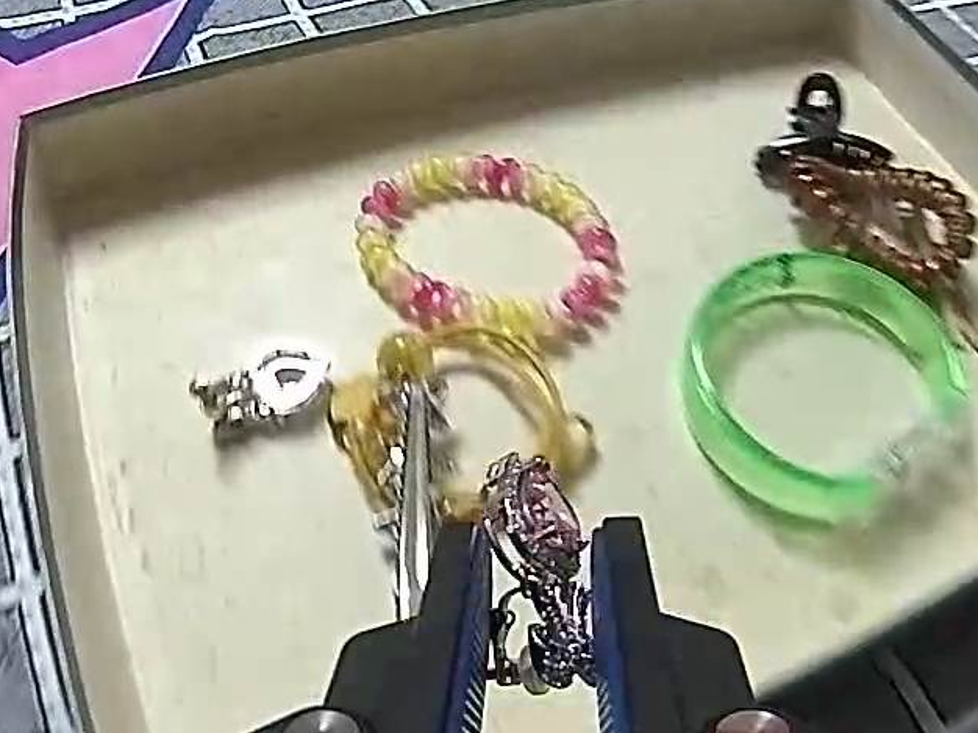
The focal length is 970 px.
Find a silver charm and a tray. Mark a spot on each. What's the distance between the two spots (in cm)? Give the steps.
Silver charm: at (285, 386), depth ≈ 23.1 cm
Tray: at (182, 216), depth ≈ 26.9 cm
Gap in the image plane ≈ 6.3 cm
Depth gap = 26.9 - 23.1 = 3.8 cm
Total distance = sqrt(gap in the image plane^2 + depth gap^2) = sqrt(6.3^2 + 3.8^2) = 7.4 cm
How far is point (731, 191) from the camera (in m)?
0.291
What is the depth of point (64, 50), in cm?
32.5
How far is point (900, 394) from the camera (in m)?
0.246
